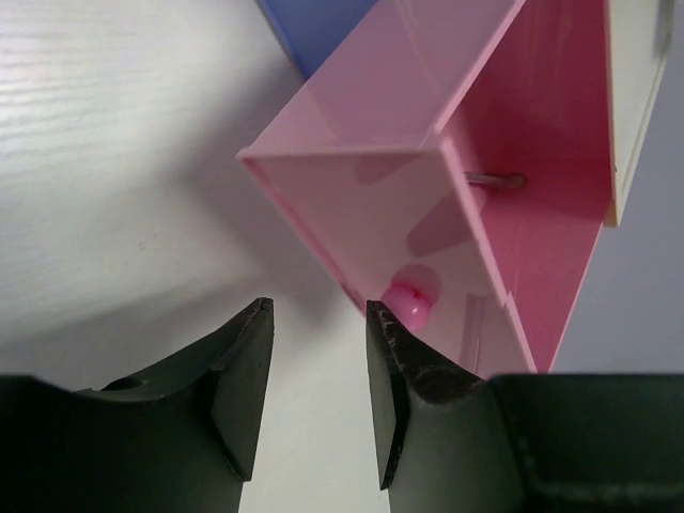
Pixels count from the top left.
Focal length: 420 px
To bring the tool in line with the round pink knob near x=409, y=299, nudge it right.
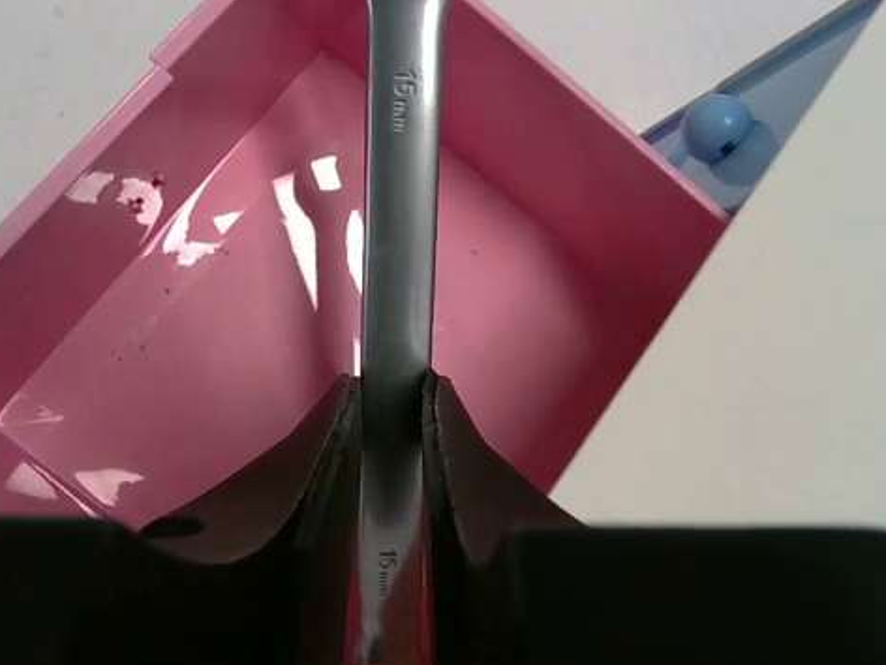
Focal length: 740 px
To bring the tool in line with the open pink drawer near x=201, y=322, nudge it left.
